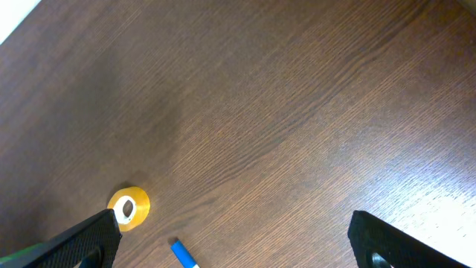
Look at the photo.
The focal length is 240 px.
pre-approach TCP alignment for the blue pen = left by 0.07 m / down by 0.20 m
measured fingertip distance to the yellow tape roll = 0.27 m
